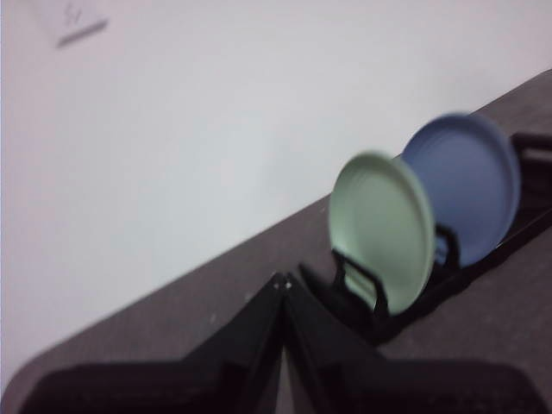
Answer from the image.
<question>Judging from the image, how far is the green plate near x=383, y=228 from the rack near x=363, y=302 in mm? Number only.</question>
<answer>94</answer>
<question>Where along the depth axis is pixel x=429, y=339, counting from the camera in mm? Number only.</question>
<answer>426</answer>
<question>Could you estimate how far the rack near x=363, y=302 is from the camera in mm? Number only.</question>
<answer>480</answer>
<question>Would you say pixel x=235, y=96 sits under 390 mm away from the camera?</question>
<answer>no</answer>
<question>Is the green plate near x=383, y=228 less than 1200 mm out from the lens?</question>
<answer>yes</answer>
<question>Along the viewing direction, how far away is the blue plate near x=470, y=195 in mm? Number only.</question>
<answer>493</answer>
